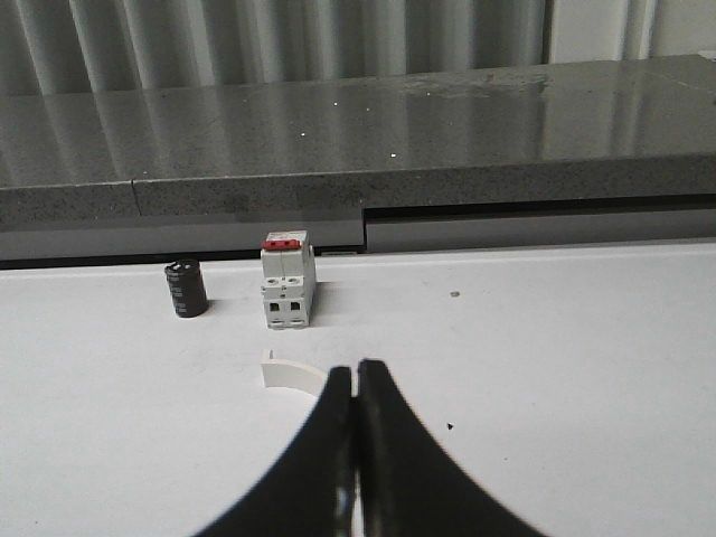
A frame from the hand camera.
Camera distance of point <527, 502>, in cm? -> approx. 30.7 centimetres
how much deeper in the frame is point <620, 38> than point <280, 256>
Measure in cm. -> approx. 52.3 centimetres
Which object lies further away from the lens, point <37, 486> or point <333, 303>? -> point <333, 303>
